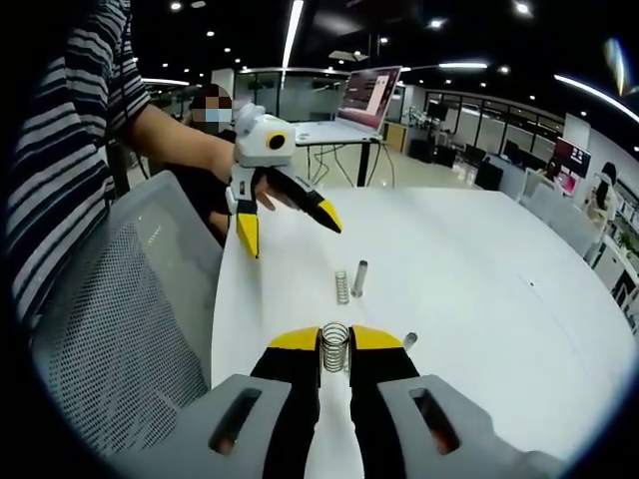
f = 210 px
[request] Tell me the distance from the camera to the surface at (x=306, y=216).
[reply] 463 millimetres
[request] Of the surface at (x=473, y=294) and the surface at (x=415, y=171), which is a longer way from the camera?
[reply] the surface at (x=415, y=171)
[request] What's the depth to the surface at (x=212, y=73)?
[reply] 3368 millimetres
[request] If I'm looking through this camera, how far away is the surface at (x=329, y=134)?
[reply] 585 millimetres
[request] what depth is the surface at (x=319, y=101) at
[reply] 4495 millimetres
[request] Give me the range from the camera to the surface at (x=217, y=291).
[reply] 269 millimetres
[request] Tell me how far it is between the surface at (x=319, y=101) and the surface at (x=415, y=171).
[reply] 2983 millimetres
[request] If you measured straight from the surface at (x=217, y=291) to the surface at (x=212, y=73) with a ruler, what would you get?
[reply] 5700 millimetres
